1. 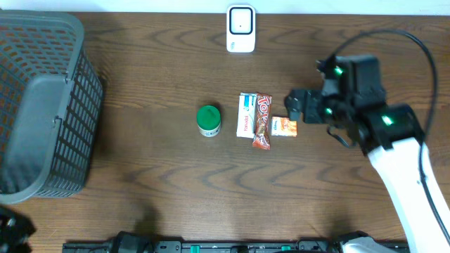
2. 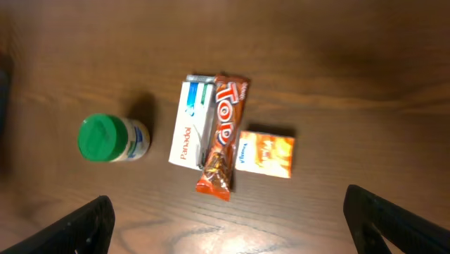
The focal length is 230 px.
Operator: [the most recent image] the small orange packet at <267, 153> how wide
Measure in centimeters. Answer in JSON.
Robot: {"result_cm": 7.1}
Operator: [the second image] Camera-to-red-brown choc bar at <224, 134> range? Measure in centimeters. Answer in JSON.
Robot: {"result_cm": 32.1}
